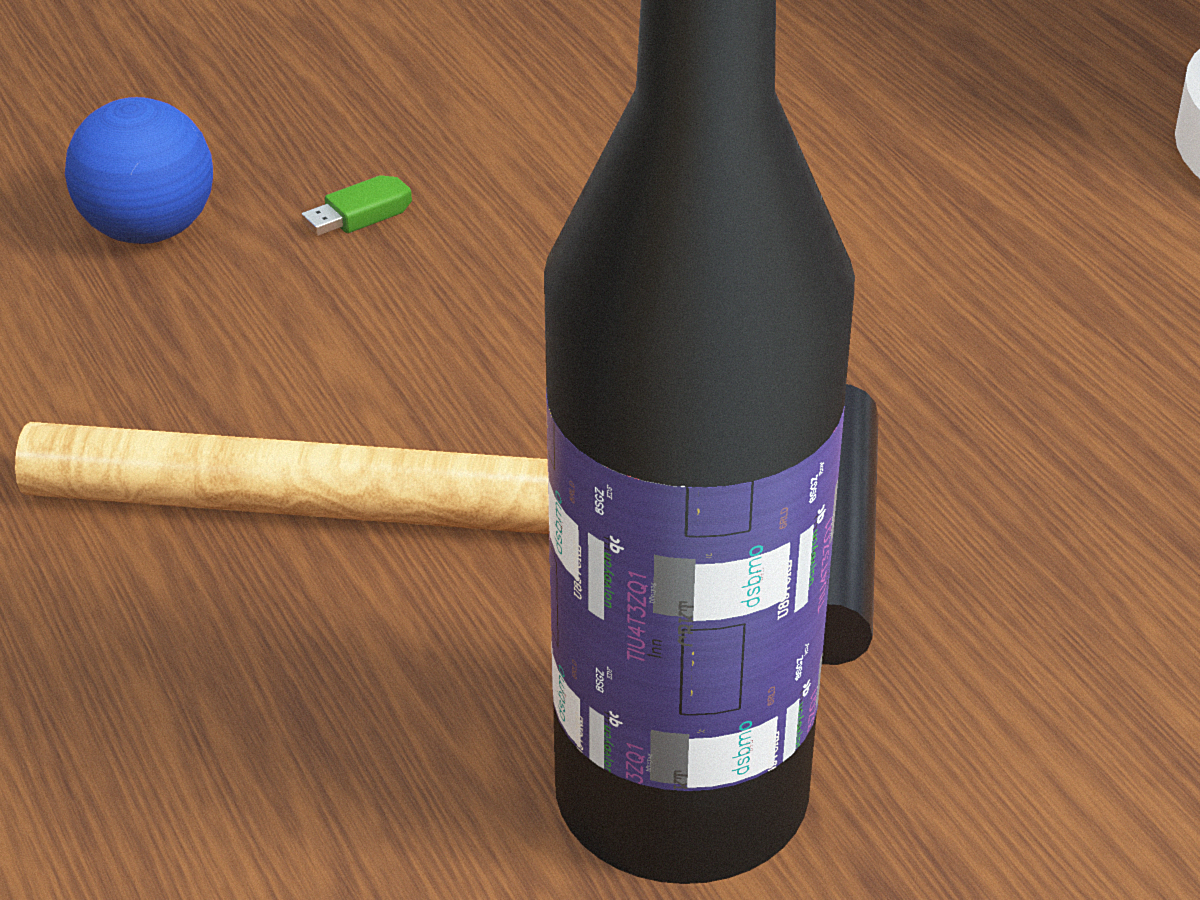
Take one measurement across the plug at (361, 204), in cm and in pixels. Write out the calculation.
Physical size ≈ 4.5 cm
Edges: (306, 225), (408, 187)
Apparent size = √((408 - 306)² + (225 - 187)²) = 109 px
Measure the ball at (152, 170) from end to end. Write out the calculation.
Physical size ≈ 5.5 cm
Edges: (65, 170), (212, 170)
Apparent size = 212 - 65 = 147 px
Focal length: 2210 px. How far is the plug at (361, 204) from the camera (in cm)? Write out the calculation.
Distance from the camera = focal length · physical size / apparent size = 2210 · 4.5 / 109 = 91.2 cm
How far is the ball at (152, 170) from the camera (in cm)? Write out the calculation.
Distance from the camera = focal length · physical size / apparent size = 2210 · 5.5 / 147 = 82.7 cm
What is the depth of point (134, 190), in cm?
83.8
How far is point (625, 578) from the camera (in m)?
0.560
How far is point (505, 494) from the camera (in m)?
0.728
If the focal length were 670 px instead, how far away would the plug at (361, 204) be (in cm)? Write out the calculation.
Distance from the camera = focal length · physical size / apparent size = 670 · 4.5 / 109 = 27.7 cm
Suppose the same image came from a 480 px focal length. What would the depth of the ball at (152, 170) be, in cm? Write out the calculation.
Distance from the camera = focal length · physical size / apparent size = 480 · 5.5 / 147 = 18.0 cm
